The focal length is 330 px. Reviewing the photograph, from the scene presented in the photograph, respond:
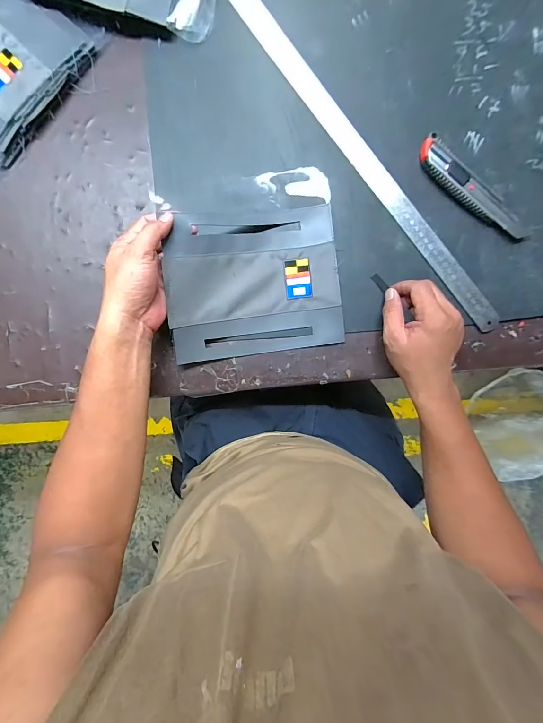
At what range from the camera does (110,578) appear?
316 millimetres

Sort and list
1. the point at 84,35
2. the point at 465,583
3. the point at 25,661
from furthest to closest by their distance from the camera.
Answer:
the point at 84,35 > the point at 465,583 > the point at 25,661

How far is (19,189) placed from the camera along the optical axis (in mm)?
412

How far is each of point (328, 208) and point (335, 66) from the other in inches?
7.22

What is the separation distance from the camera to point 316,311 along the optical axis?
431 millimetres

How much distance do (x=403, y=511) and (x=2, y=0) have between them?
30.18 inches

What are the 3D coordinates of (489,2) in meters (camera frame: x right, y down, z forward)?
(0.273, -0.453, 0.438)

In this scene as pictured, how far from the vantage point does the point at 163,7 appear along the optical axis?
1.309 ft

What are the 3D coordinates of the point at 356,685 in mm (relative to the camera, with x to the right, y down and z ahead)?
(50, 192, 194)

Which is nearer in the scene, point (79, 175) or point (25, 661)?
point (25, 661)

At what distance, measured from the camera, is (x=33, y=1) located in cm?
39.4

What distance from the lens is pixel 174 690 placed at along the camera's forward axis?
0.588 ft

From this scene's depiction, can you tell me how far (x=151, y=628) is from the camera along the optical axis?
8.55 inches

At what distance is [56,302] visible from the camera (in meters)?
0.419

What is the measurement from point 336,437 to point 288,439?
9.9cm

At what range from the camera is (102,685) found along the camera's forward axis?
179 mm

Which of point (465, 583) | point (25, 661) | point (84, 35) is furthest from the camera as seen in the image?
point (84, 35)

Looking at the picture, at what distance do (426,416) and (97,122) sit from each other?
1.796ft

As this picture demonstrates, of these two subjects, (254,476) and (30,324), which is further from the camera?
(30,324)

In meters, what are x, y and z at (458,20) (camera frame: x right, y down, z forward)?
(0.235, -0.432, 0.437)

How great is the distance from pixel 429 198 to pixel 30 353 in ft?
1.818

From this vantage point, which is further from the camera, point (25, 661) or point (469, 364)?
point (469, 364)

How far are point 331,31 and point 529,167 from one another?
0.306 meters
